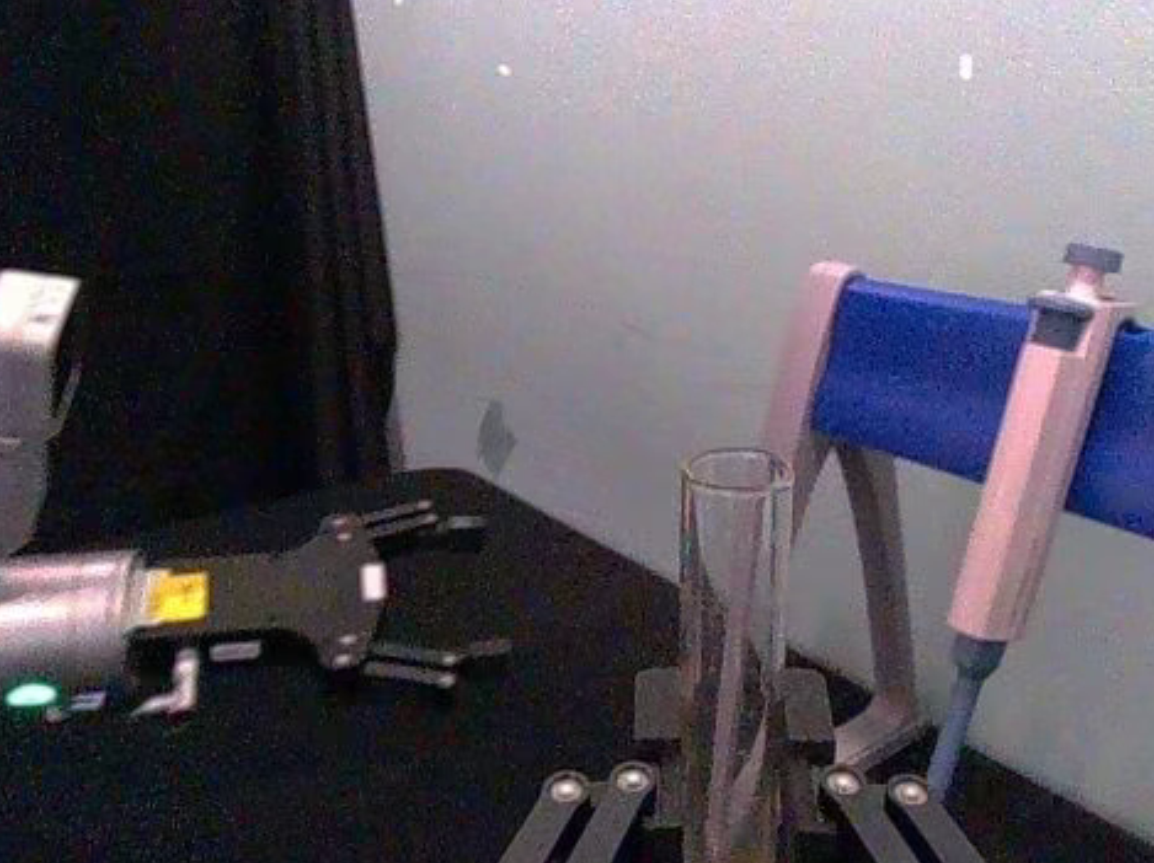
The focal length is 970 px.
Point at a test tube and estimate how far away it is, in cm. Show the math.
Location: (736, 704)
Edge pixels: (682, 671), (778, 673)
Span in pixels = sqrt((778 - 682)**2 + (673 - 671)**2) = 96 px
Real span ~ 1.4 cm
Distance = focal length * real span / span in pixels = 970 * 1.4 / 96 = 14.1 cm
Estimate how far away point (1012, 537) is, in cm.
32.0
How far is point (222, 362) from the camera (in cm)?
97.3
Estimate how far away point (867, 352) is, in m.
0.407
